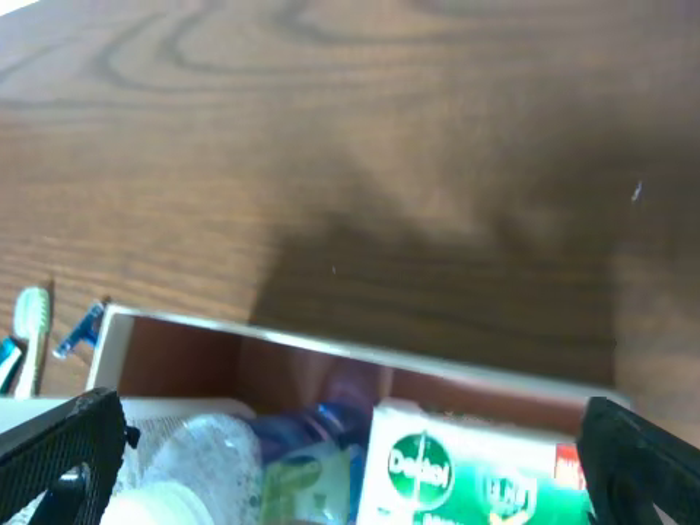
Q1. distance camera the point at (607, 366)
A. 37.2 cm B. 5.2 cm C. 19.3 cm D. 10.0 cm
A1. C

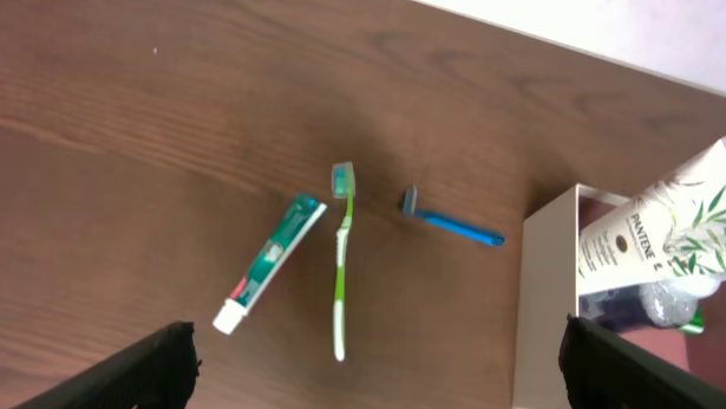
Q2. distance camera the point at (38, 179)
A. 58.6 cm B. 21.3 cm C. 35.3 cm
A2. C

